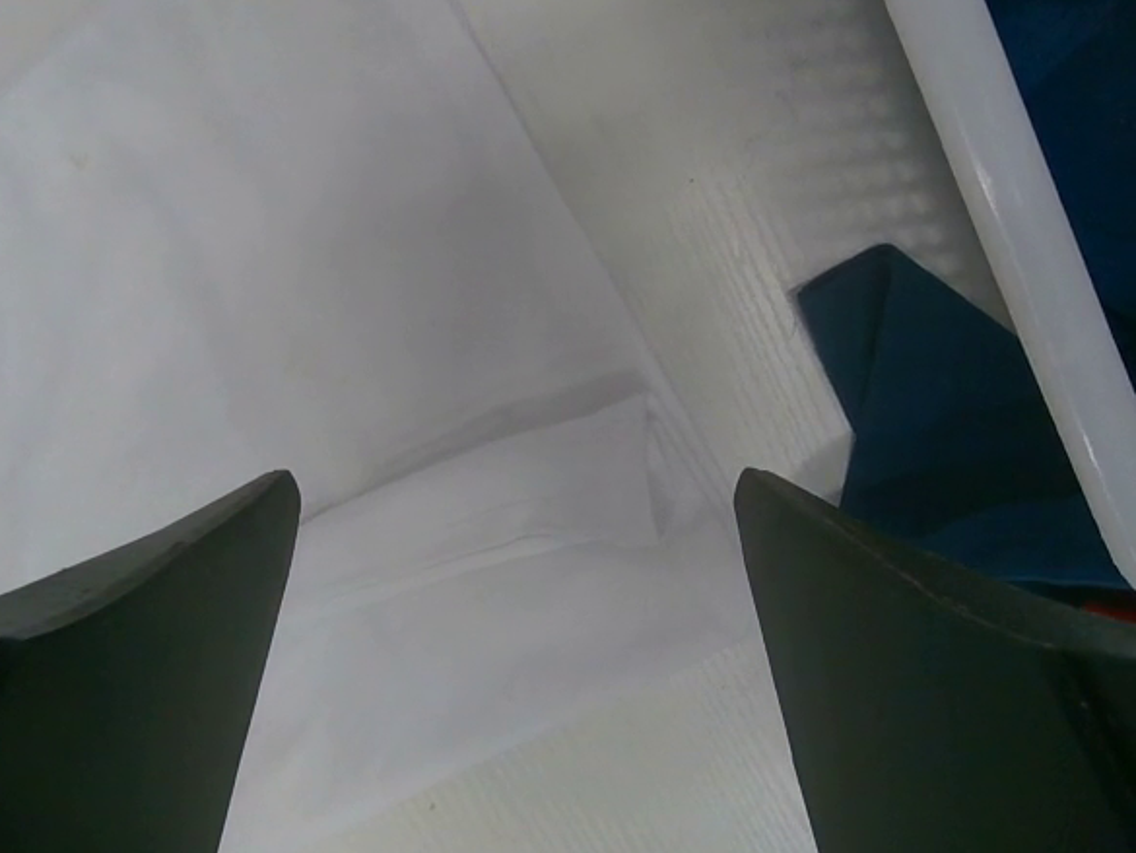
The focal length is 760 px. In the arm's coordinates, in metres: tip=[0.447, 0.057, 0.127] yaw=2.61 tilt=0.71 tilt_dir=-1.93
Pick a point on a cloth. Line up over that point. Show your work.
Cloth: at (962, 471)
Where the gripper would land: (563, 396)
Offset right in the picture ≈ 0.126 m
Offset up in the picture ≈ -0.020 m
Picture right, in the arm's axes = (cos(yaw), sin(yaw)) = (cos(2.61), sin(2.61)) = (-0.862, 0.507)
Picture up, in the arm's axes = (-sin(yaw), cos(yaw)) = (-0.507, -0.862)
Move = offset right × picture right + offset up × picture up = 0.126 × (-0.862, 0.507) + (-0.020) × (-0.507, -0.862) = (-0.098, 0.081) m
Target = tip + move = (0.447, 0.057) + (-0.098, 0.081) = (0.349, 0.138) m
Length of the move = √((-0.098)² + 0.081²) = 0.127 m
Lined up before moving (within 0.02 m)? 0.127 ≥ 0.02, so no
